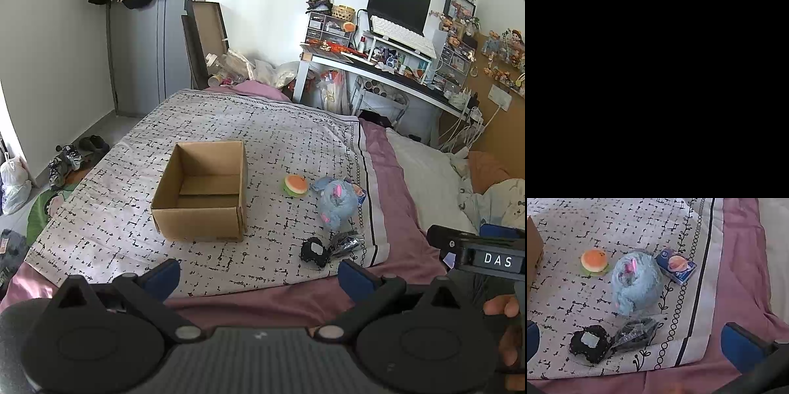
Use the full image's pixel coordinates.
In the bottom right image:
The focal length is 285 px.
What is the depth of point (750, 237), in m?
0.57
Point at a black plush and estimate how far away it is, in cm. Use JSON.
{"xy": [590, 344], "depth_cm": 39.3}
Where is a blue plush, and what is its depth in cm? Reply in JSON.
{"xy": [635, 280], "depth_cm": 44.4}
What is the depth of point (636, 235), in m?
0.61
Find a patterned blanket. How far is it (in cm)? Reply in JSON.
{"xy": [583, 202], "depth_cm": 74.2}
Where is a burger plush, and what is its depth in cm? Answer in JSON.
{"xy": [594, 261], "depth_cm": 51.4}
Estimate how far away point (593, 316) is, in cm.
45.8
